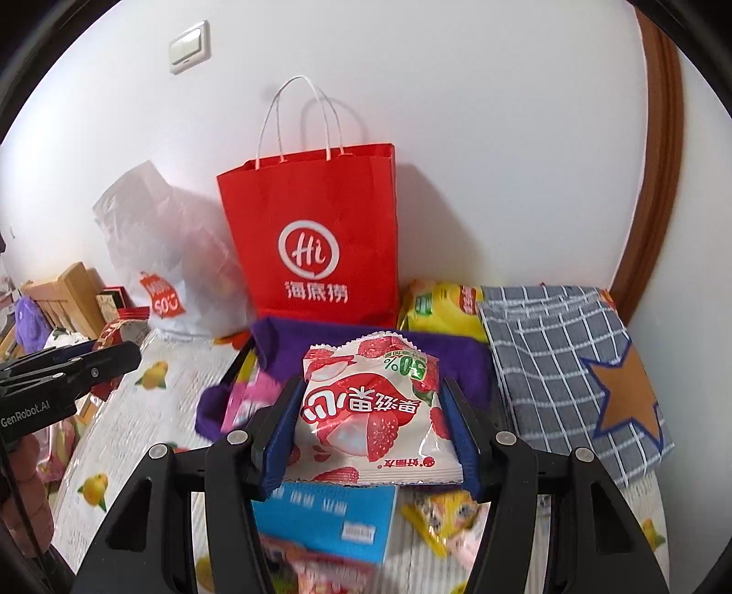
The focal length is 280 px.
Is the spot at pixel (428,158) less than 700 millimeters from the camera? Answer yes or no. yes
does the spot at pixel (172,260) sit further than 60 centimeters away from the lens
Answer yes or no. no
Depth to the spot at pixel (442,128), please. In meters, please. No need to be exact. 0.32 meters
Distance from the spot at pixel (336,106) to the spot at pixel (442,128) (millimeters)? 151 millimeters
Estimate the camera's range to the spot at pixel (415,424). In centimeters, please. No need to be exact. 9 centimeters
